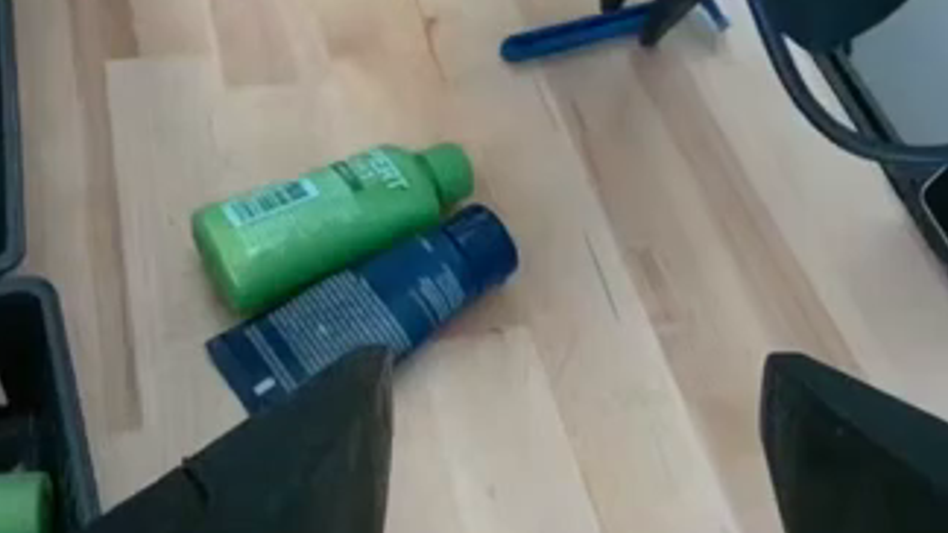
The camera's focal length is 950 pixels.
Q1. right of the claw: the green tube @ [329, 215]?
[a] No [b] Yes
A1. a

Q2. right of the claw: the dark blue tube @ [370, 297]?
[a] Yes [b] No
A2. b

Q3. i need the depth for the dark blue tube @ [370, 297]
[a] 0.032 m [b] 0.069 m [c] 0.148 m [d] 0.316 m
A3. d

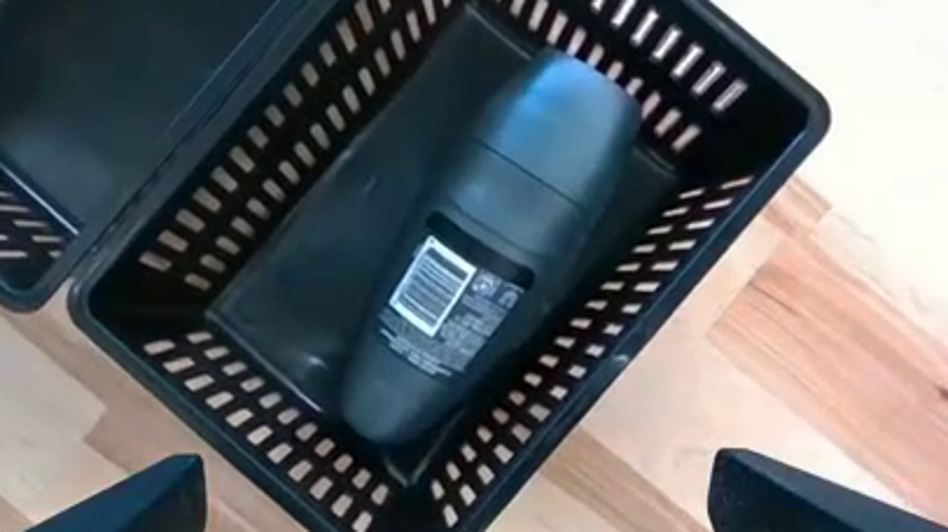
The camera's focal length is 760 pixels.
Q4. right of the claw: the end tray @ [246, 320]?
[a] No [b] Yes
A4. a

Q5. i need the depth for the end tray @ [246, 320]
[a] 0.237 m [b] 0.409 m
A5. a

